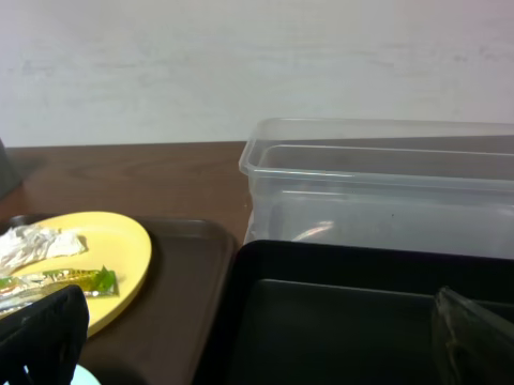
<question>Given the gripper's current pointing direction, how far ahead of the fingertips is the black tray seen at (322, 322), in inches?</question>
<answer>I'd say 5.5 inches.</answer>
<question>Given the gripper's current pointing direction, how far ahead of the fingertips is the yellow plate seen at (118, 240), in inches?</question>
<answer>I'd say 9.7 inches.</answer>
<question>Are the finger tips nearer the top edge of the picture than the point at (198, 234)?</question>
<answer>No.</answer>
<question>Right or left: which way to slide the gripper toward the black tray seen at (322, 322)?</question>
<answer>Confirmed: right.</answer>
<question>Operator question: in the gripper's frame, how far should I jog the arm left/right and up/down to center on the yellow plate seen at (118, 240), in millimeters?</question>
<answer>Shift 149 millimeters left and 134 millimeters down.</answer>
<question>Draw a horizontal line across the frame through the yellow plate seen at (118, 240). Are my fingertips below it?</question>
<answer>Yes.</answer>
